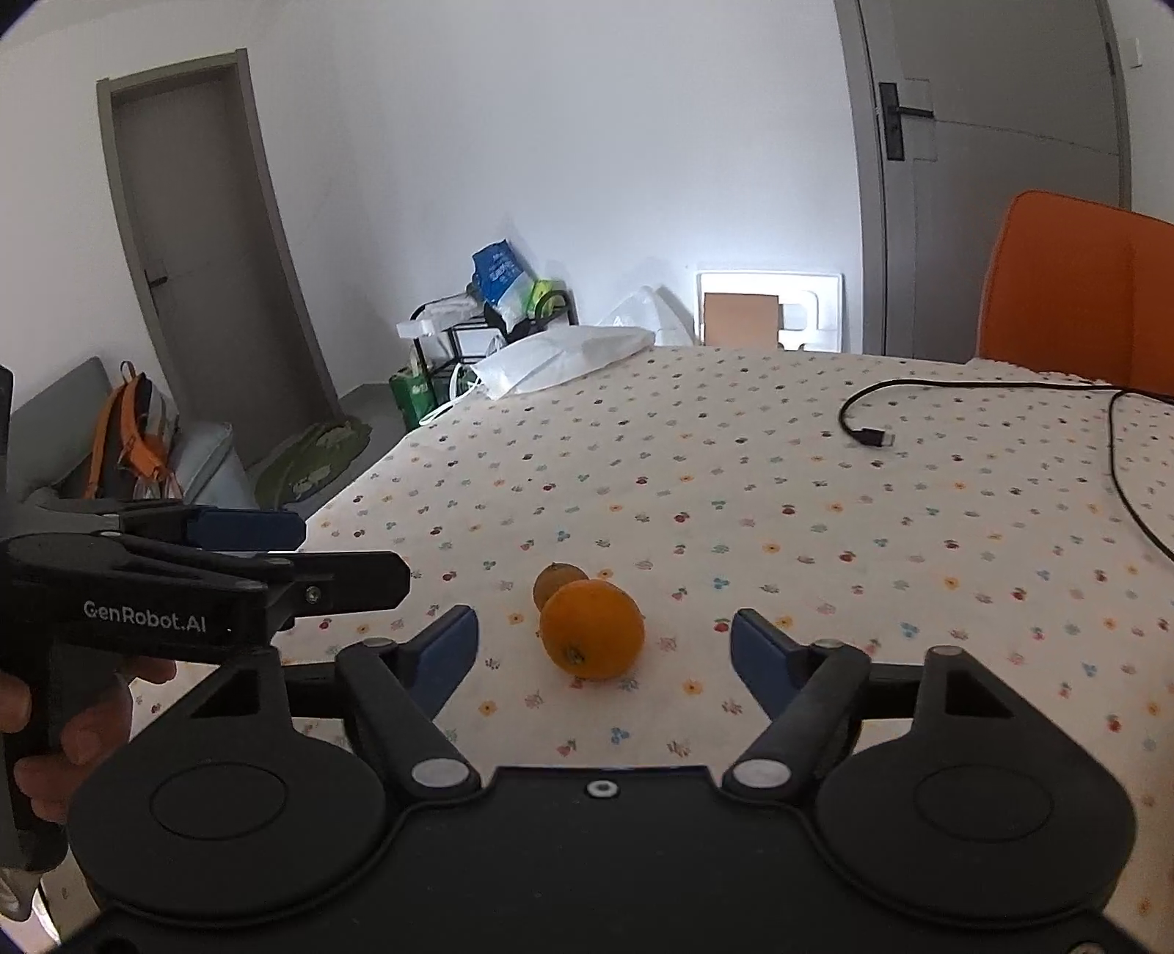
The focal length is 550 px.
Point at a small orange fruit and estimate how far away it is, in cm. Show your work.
Position in the image: (588, 627)
Edge pixels: (547, 602), (636, 656)
Span in pixels = √((636 - 547)² + (656 - 602)²) = 104 px
True span ≈ 4.0 cm
Depth = focal length · true span / span in pixels = 550 · 4.0 / 104 = 21.2 cm
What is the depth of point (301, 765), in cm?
5.2
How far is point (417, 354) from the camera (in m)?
2.044
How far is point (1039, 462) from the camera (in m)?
0.266
